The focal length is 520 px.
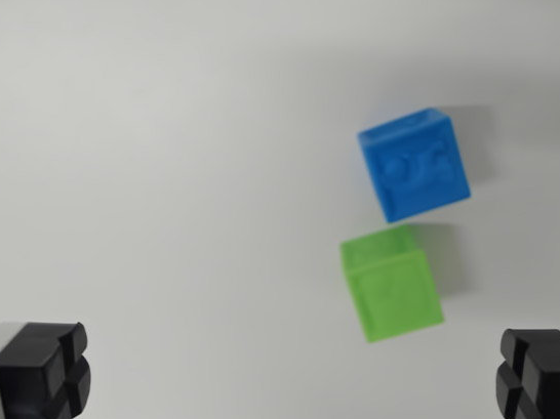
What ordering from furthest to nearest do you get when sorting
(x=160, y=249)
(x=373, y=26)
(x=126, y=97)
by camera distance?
(x=160, y=249) → (x=126, y=97) → (x=373, y=26)

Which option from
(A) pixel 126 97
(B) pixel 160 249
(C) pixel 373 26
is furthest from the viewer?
(B) pixel 160 249

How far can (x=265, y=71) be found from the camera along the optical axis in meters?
0.356

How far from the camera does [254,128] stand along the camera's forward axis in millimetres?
366

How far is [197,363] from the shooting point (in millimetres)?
418

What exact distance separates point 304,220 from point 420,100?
0.118m

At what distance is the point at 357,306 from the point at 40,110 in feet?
0.848

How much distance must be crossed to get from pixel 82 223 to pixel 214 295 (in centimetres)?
11.1

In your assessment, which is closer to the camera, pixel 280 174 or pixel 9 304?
pixel 280 174

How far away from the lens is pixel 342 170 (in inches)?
14.56

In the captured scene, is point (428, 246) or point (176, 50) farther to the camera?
point (428, 246)

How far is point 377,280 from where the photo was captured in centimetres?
33.7

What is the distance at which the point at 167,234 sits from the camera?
1.284 ft

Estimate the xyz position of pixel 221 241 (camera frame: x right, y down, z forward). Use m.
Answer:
(-0.044, 0.024, 0.390)

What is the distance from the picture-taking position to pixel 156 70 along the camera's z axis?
36.1 centimetres

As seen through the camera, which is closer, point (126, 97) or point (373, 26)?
point (373, 26)

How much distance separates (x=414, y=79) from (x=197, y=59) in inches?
5.86

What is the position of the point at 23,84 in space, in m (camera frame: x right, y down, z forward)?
(-0.177, -0.087, 0.370)

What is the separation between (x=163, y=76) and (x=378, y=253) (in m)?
0.191

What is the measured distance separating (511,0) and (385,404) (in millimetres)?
312

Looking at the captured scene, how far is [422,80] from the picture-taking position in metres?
0.350

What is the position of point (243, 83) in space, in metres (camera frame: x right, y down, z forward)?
(-0.025, -0.087, 0.359)

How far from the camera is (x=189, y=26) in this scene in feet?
1.153
